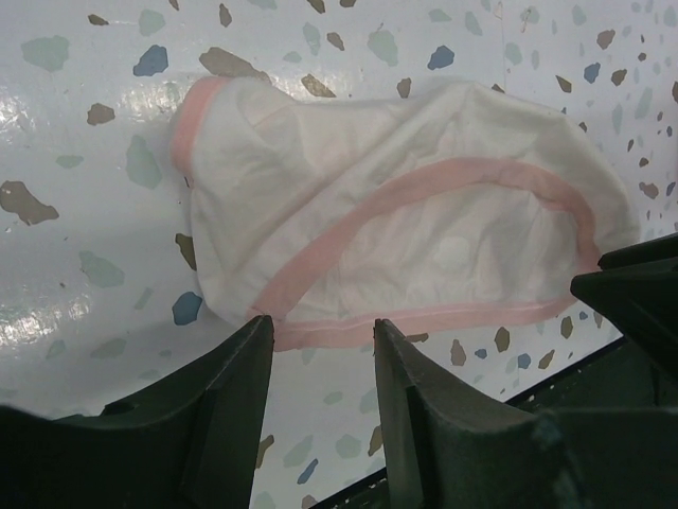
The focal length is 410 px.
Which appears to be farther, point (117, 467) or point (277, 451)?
point (277, 451)

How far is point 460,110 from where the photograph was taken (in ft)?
0.722

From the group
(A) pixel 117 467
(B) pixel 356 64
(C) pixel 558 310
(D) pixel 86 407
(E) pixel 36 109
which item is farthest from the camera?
(C) pixel 558 310

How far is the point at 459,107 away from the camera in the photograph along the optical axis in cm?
21.9

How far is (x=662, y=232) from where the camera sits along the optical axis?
14.28 inches

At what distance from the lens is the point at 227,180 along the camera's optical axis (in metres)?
0.166

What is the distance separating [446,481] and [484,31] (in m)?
0.252

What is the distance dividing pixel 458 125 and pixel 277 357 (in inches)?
6.10

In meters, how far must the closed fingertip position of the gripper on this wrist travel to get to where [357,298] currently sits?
0.072

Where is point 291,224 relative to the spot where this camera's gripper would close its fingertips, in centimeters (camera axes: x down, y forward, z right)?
(-3.9, 3.2, -1.5)

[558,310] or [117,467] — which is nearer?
[117,467]

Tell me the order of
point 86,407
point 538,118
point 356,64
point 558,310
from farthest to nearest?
point 558,310 > point 538,118 > point 356,64 > point 86,407

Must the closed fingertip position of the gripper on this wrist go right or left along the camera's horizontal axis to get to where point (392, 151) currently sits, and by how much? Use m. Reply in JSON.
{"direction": "right", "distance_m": 0.030}

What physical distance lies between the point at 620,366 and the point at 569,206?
184mm

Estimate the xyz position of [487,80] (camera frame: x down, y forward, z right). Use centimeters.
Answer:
(-10.6, 24.4, 8.4)

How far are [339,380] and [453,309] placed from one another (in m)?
0.079

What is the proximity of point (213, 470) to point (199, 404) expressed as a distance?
1.4 cm

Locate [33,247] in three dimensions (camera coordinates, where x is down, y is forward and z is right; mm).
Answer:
(-4, 155, -119)

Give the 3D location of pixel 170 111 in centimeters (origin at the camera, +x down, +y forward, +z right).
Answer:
(-6.0, 17.0, -7.3)

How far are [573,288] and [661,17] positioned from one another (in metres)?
0.237

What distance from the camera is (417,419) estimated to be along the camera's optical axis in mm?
69

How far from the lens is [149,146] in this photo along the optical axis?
168 mm

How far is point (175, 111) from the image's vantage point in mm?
170

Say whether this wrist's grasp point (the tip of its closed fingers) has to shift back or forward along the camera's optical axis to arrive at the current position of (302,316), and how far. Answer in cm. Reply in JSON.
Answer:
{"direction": "forward", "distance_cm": 5.7}

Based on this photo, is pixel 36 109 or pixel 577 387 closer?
pixel 36 109

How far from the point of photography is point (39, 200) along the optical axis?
15.4 centimetres

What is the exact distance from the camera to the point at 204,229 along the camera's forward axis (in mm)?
174
